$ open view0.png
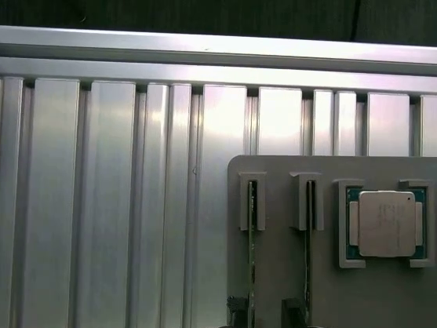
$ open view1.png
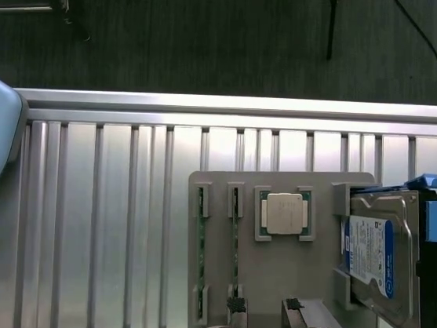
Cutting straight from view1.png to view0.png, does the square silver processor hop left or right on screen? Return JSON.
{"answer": "right"}
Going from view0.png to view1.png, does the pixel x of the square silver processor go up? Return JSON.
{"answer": "no"}
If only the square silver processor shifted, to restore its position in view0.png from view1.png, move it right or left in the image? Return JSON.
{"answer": "right"}
